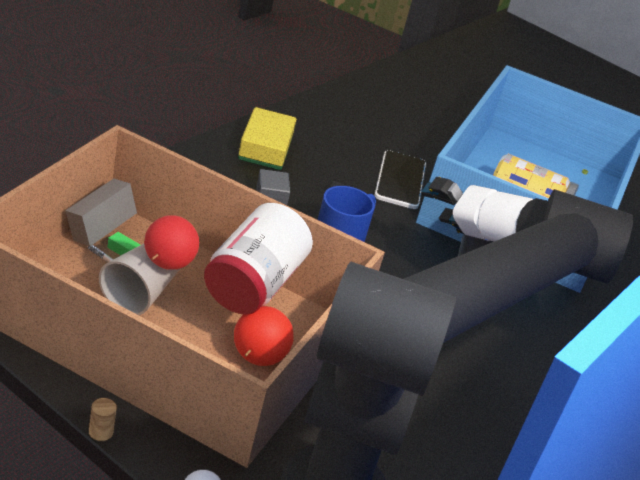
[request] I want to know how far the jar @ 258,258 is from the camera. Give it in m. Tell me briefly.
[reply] Somewhere near 1.20 m.
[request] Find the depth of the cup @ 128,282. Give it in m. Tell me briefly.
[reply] Maybe 1.31 m.
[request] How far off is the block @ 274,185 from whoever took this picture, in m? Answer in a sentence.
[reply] That's 1.52 m.
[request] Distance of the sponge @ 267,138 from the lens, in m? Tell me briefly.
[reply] About 1.61 m.
